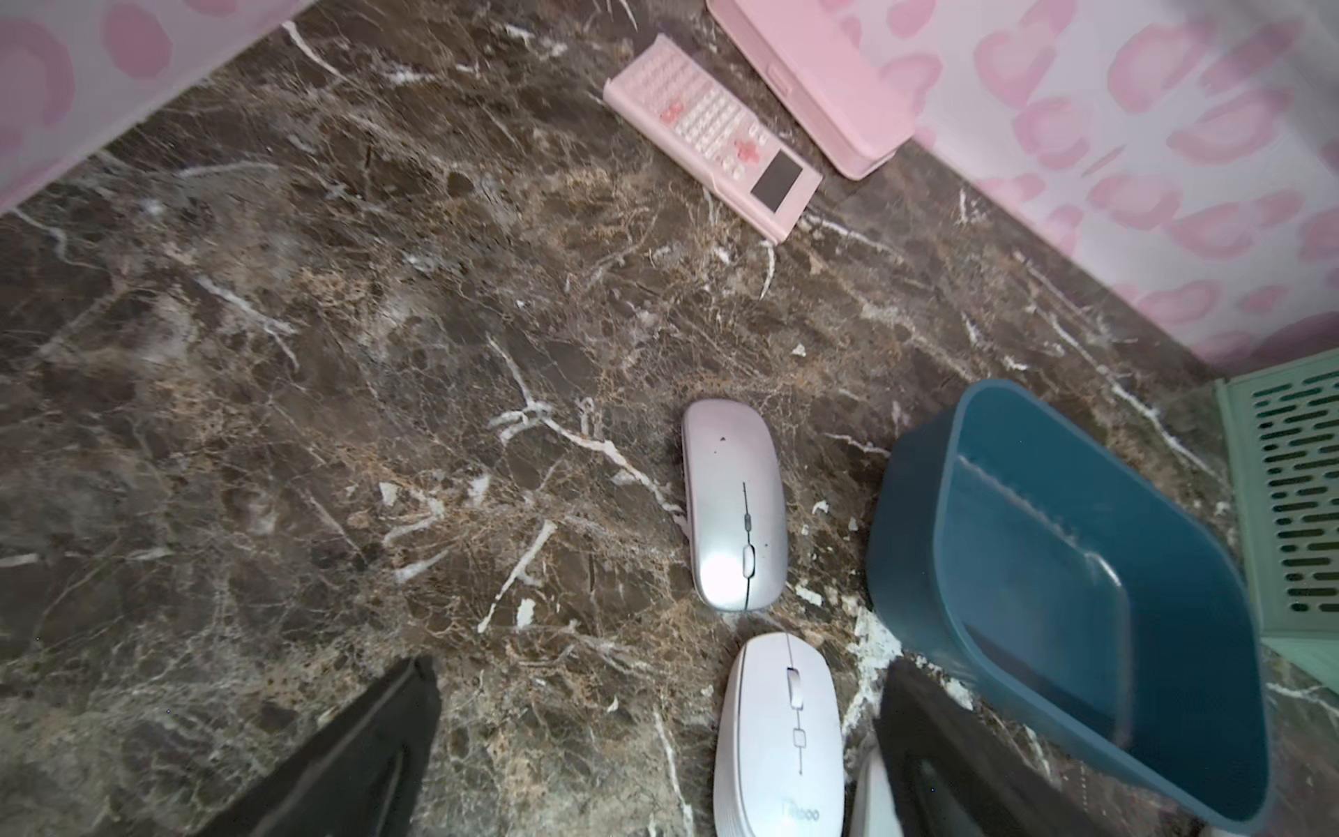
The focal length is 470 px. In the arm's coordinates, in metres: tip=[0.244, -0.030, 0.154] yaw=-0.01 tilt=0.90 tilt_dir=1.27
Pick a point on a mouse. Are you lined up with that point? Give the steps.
Mouse: pixel (732, 469)
Spot straight below the gripper: (551, 647)
Gap right in the picture ≈ 0.086 m
Gap up in the picture ≈ 0.082 m
Picture right, in the arm's axes = (cos(yaw), sin(yaw)) = (cos(-0.01), sin(-0.01)) = (1.000, -0.010)
Picture up, in the arm's axes = (-sin(yaw), cos(yaw)) = (0.010, 1.000)
Move = gap right × picture right + gap up × picture up = 0.086 × (1.000, -0.010) + 0.082 × (0.010, 1.000) = (0.087, 0.081) m
New position = tip + move = (0.244, -0.030) + (0.087, 0.081) = (0.331, 0.051) m
Distance to move = √(0.087² + 0.081²) = 0.119 m
Lined up (within 0.02 m)? 0.119 ≥ 0.02, so no
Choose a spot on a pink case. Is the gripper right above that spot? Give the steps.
Pink case: pixel (858, 117)
Spot straight below the gripper: (551, 647)
Gap right in the picture ≈ 0.215 m
Gap up in the picture ≈ 0.371 m
Picture right, in the arm's axes = (cos(yaw), sin(yaw)) = (cos(-0.01), sin(-0.01)) = (1.000, -0.010)
Picture up, in the arm's axes = (-sin(yaw), cos(yaw)) = (0.010, 1.000)
Move = gap right × picture right + gap up × picture up = 0.215 × (1.000, -0.010) + 0.371 × (0.010, 1.000) = (0.219, 0.369) m
New position = tip + move = (0.244, -0.030) + (0.219, 0.369) = (0.463, 0.339) m
Distance to move = √(0.219² + 0.369²) = 0.429 m
Lined up (within 0.02 m)? 0.429 ≥ 0.02, so no
